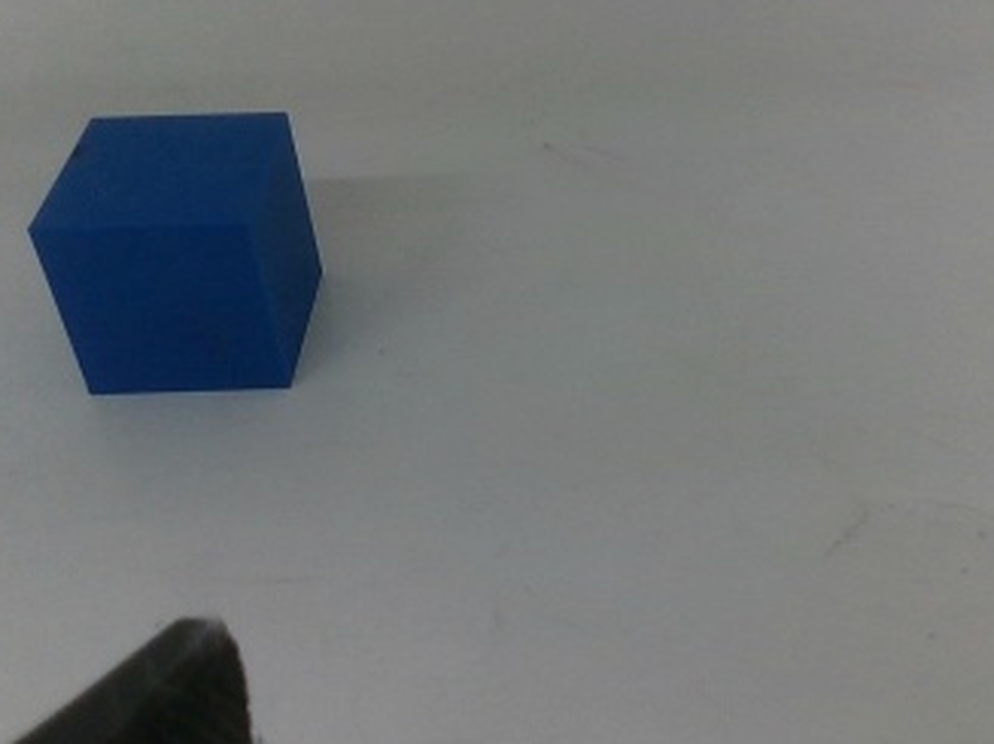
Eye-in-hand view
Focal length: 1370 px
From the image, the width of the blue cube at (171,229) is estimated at 0.07 m.
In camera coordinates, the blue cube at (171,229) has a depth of 0.32 m.
